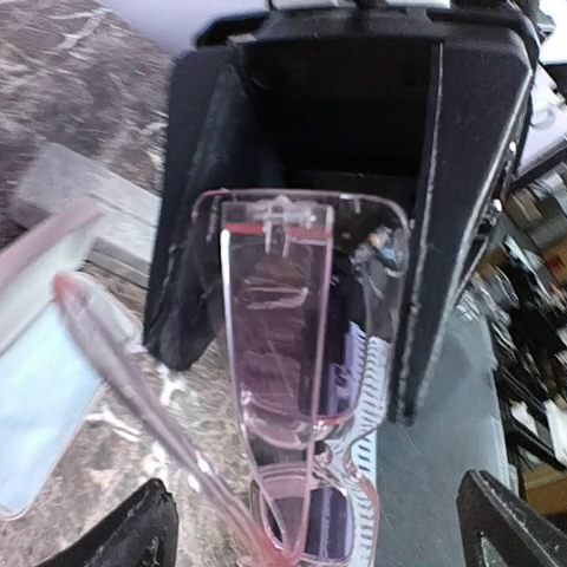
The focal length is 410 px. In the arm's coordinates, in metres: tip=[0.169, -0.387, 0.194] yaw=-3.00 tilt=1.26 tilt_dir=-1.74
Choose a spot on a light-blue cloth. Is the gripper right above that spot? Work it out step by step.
Light-blue cloth: at (11, 422)
Spot straight below the gripper: (114, 525)
Gap right in the image ≈ -0.076 m
Gap up in the image ≈ 0.040 m
Image right, in the arm's axes = (cos(yaw), sin(yaw)) = (cos(-3.00), sin(-3.00)) = (-0.990, -0.141)
Image up, in the arm's axes = (-sin(yaw), cos(yaw)) = (0.141, -0.990)
Move = gap right × image right + gap up × image up = -0.076 × (-0.990, -0.141) + 0.040 × (0.141, -0.990) = (0.081, -0.029) m
Target = tip + move = (0.169, -0.387) + (0.081, -0.029) = (0.250, -0.416) m
Length of the move = √(0.081² + (-0.029)²) = 0.086 m
Lined up (within 0.02 m)? 0.086 ≥ 0.02, so no
